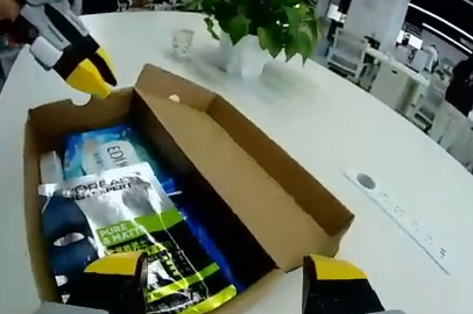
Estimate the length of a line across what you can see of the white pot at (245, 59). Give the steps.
True size ≈ 14.0 cm
Edge pixels: (221, 55), (270, 57)
Apparent size = √((270 − 221)² + (57 − 55)²) = 49 px
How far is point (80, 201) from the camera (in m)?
0.18
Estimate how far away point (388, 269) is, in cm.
24.6
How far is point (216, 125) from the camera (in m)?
0.40
